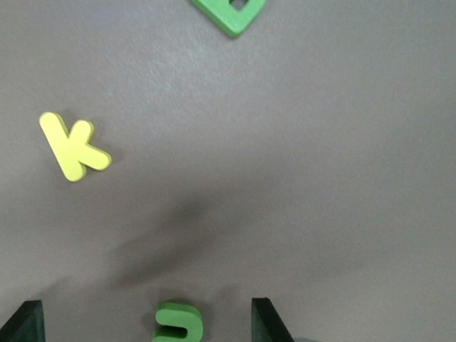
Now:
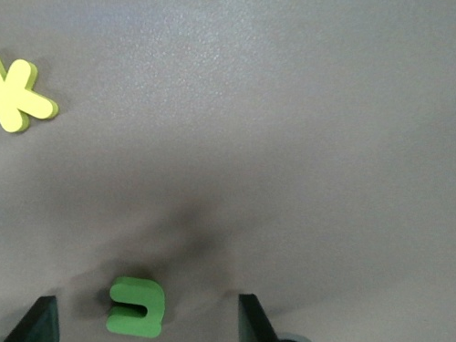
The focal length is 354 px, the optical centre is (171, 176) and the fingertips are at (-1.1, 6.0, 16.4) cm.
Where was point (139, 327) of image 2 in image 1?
out of view
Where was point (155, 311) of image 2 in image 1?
[194, 332]
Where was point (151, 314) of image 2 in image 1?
[191, 334]
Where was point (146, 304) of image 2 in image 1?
[186, 327]
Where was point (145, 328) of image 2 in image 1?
out of view
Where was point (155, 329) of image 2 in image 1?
out of view
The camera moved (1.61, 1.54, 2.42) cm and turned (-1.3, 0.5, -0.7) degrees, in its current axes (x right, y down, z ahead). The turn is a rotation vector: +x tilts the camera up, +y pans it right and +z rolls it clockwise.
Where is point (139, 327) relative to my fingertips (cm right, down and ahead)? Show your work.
Match in image 1: out of view, so can't triangulate
Depth by eye ≈ 15.1 cm
Right of the camera = (x - centre x) · depth / focal length = (139 - 171) · 15.1 / 354 = -1.4 cm
Down from the camera = (y - centre y) · depth / focal length = (327 - 176) · 15.1 / 354 = 6.4 cm
Offset = (right, down, depth) - fingertips = (-1.4, 6.4, 15.1) - (-1.1, 6.0, 16.4) = (-0.3, 0.4, -1.3) cm
Would closing now pinch that exact spot? yes
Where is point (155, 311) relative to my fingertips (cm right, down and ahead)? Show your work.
Match in image 1: (194, 332)
Lens distortion: small
Corrected for the turn = (194, 332) rotated by (1.3, -0.5, 0.7) degrees = (189, 323)
Shift in x = 189 - 155 = 34 px
Pixels from centre = 189 - 171 = 18 px
Depth = (focal length · move right - pixels from centre · move ahead) / shift = (354 · 1.61 - 18 · 2.42) / 34 = (569.94 - 43.56) / 34 = 526.38 / 34 = 15.5 cm
Right of the camera = (x - centre x) · depth / focal length = (155 - 171) · 15.5 / 354 = -0.7 cm
Down from the camera = (y - centre y) · depth / focal length = (311 - 176) · 15.5 / 354 = 5.9 cm
Offset = (right, down, depth) - fingertips = (-0.7, 5.9, 15.5) - (-1.1, 6.0, 16.4) = (0.4, -0.1, -0.9) cm
Would closing now pinch that exact spot? yes
